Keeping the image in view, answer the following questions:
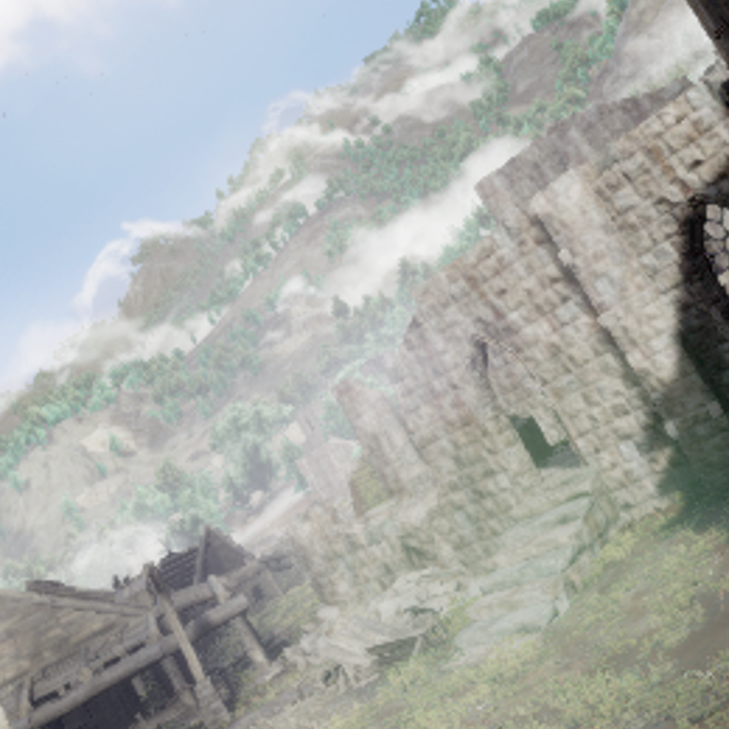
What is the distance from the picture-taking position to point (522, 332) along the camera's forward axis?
2210 cm

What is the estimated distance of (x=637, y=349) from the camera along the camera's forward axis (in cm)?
1986

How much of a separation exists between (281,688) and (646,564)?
11.8 meters

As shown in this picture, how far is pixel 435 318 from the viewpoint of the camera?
23.7 metres

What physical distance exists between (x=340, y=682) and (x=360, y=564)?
571 cm

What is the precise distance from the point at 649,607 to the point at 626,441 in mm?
4701

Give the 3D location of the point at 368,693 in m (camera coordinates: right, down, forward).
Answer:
(0.02, 7.09, 20.96)

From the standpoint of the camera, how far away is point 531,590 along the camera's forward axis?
19697mm

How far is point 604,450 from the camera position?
71.0ft

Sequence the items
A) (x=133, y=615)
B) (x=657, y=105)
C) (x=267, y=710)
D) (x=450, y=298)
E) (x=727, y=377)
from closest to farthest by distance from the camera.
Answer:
(x=727, y=377) → (x=450, y=298) → (x=267, y=710) → (x=133, y=615) → (x=657, y=105)

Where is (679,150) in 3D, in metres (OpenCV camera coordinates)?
(6.40, -4.49, 18.21)

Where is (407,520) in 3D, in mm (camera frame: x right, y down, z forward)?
(1134, 4108, 25727)

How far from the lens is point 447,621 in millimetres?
22826

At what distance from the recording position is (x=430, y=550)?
84.1 ft

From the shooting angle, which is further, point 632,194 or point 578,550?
point 578,550

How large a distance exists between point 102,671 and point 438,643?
1180cm

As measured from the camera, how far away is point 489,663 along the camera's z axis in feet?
59.1

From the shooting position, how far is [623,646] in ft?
55.1

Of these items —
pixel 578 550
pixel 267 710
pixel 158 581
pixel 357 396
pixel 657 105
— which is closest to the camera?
pixel 578 550

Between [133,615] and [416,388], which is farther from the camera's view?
[133,615]

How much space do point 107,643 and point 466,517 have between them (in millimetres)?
12893

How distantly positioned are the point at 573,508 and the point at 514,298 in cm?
503
